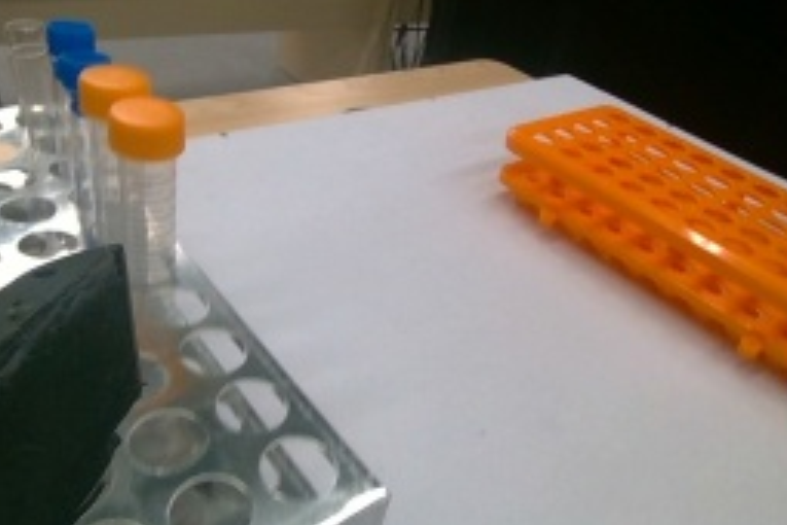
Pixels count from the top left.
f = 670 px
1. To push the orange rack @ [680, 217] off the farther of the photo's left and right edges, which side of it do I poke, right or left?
right
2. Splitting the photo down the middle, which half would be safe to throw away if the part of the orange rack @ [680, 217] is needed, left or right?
left
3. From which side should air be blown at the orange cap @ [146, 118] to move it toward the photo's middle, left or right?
left
